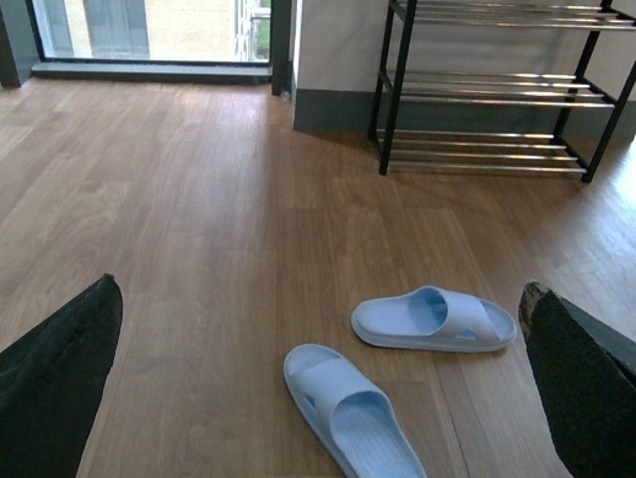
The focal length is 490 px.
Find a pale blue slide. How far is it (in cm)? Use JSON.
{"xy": [348, 411], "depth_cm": 59.5}
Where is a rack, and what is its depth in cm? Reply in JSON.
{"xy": [551, 90], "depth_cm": 126.8}
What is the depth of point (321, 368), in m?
0.631
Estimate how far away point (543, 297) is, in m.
0.092
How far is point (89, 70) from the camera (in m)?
1.686
